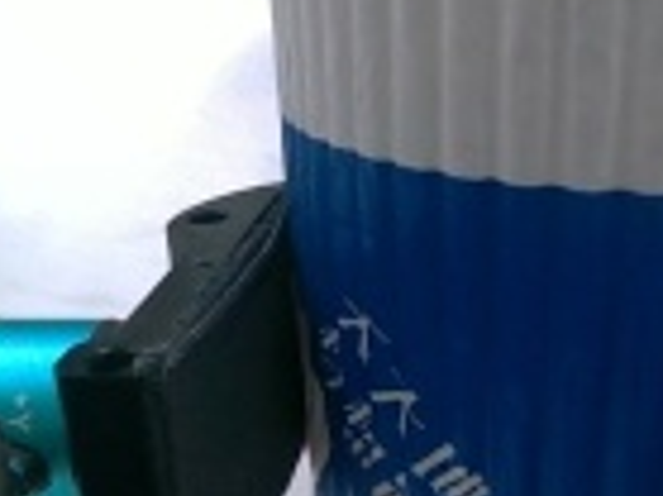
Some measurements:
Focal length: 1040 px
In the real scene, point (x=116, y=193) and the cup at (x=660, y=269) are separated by 11.6 inches, point to point.
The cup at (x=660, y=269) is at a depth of 2.5 inches.
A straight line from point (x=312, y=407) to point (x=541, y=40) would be 1.7 inches long.
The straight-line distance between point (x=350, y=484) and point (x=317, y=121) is 1.2 inches.
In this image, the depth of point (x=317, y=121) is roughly 3.1 inches.
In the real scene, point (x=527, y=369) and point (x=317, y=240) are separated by 0.8 inches, point to point.
